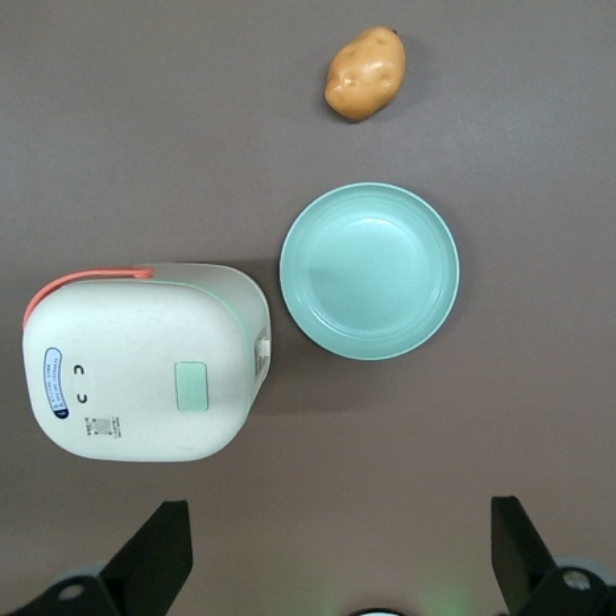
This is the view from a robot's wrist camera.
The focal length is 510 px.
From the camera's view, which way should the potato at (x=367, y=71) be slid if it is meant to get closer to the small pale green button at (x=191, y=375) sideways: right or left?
Left
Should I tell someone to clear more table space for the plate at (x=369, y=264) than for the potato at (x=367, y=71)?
Yes
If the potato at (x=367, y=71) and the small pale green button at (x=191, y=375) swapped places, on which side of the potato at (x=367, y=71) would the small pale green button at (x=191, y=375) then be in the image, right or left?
Right
